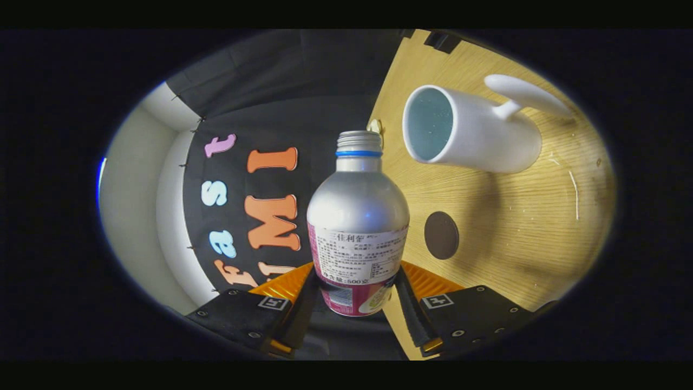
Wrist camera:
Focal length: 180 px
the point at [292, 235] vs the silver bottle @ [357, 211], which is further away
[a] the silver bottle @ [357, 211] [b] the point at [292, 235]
[b]
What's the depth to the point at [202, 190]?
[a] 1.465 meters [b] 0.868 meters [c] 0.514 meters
[b]
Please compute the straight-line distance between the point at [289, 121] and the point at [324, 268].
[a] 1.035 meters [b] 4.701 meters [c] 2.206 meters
[a]
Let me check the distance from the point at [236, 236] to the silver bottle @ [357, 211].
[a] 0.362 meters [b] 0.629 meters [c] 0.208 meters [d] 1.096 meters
[d]
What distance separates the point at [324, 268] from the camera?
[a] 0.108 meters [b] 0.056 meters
[a]
